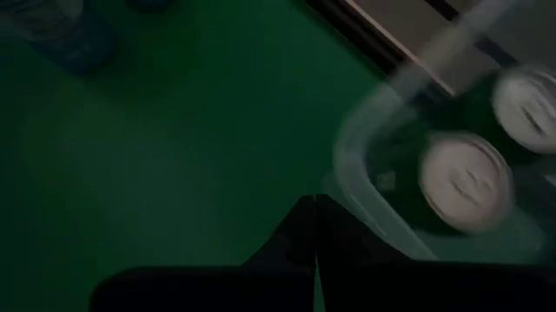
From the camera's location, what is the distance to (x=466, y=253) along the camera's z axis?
0.274 meters

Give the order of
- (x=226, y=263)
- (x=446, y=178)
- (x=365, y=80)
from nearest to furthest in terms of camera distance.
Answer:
(x=446, y=178)
(x=226, y=263)
(x=365, y=80)

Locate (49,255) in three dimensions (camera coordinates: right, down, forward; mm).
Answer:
(-202, 87, 249)

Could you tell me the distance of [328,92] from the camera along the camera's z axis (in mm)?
295

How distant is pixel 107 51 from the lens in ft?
0.909

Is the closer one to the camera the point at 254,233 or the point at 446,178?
the point at 446,178

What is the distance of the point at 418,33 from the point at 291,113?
0.552 feet

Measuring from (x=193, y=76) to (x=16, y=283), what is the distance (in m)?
0.241

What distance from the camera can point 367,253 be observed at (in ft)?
0.202

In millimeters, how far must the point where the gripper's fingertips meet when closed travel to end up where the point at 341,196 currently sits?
173

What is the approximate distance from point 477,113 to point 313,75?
161mm

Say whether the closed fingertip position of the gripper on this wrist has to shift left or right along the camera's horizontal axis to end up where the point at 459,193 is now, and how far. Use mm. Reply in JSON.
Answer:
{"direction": "right", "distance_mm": 90}

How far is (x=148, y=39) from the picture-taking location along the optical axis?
29.4cm

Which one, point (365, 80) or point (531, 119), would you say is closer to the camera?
point (531, 119)

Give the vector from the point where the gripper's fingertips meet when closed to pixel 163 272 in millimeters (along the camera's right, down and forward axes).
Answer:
(-25, -4, -73)

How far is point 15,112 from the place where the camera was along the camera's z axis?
10.66 inches

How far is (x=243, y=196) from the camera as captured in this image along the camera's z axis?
0.270 metres

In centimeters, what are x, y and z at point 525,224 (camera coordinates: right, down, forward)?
(24.6, 6.8, 28.0)

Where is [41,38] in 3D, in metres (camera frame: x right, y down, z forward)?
(-0.184, -0.092, 0.219)

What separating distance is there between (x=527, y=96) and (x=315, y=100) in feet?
0.549

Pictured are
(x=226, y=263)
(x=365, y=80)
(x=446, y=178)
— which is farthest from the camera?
(x=365, y=80)

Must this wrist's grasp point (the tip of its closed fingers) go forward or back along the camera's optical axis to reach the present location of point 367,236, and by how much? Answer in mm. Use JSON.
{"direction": "back", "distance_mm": 38}

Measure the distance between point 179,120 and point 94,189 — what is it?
0.101 m

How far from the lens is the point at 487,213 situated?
6.12 inches

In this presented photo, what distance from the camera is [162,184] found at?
0.876 feet

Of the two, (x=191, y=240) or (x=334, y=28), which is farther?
(x=334, y=28)

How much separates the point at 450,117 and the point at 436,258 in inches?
5.70
